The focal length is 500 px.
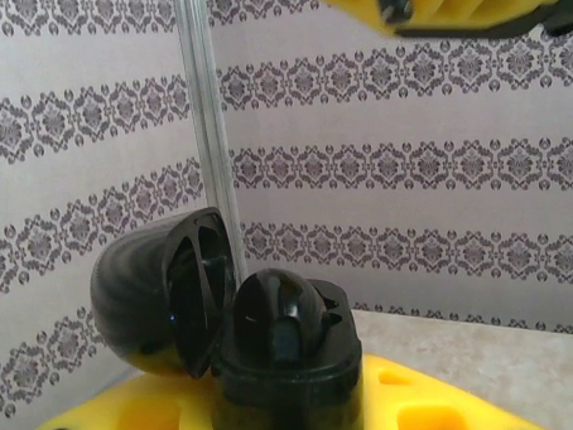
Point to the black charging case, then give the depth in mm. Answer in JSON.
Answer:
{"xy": [283, 397], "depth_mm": 59}

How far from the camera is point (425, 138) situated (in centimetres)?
69.4

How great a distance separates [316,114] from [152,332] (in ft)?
2.339

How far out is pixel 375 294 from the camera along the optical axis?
0.811 metres

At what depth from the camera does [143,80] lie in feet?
2.351

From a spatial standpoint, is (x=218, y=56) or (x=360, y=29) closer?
(x=360, y=29)

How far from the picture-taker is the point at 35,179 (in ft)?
1.871

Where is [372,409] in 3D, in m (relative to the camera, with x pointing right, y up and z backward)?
(0.012, -0.027, -0.070)

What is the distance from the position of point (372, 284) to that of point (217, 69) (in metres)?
0.430

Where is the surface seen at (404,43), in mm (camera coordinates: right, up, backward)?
(160, 232, -663)

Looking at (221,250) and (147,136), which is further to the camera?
(147,136)

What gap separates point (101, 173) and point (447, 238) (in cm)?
49.4

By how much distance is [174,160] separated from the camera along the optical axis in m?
0.784

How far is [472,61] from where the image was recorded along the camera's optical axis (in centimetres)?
63.4

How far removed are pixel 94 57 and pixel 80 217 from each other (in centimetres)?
20.8

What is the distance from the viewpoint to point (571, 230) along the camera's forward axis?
64.8cm

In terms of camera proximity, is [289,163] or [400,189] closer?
[400,189]

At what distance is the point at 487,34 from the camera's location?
13.3cm
